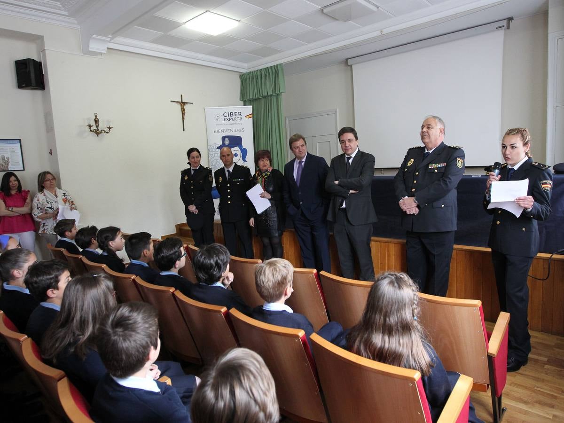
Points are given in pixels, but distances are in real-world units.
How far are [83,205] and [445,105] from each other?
5.12 m

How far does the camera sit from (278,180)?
3.96m

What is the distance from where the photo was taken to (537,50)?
4.48 metres

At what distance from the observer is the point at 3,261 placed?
2092 mm

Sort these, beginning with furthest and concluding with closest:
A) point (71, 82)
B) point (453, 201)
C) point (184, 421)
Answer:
point (71, 82)
point (453, 201)
point (184, 421)

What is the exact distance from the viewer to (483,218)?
12.6 feet

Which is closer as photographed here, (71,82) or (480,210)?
(480,210)

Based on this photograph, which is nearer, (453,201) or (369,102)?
(453,201)

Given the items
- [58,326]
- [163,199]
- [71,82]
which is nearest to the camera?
[58,326]

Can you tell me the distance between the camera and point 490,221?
3854 mm

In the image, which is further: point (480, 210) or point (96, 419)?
point (480, 210)

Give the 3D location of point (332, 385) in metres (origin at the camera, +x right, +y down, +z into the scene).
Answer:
(0.18, 0.60, 1.29)

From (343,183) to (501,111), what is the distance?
9.92ft

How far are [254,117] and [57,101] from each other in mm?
3241

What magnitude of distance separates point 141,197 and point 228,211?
207 cm

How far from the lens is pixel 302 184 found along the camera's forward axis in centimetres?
368

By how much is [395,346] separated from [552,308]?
2132 millimetres

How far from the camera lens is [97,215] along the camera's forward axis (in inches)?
200

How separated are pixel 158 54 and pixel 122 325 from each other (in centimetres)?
538

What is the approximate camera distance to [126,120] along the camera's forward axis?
5387 millimetres

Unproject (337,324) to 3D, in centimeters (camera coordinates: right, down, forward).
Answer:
(26, 53, 175)

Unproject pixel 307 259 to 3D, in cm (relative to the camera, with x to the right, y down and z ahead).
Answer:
(27, 50, 385)

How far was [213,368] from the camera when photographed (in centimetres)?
87
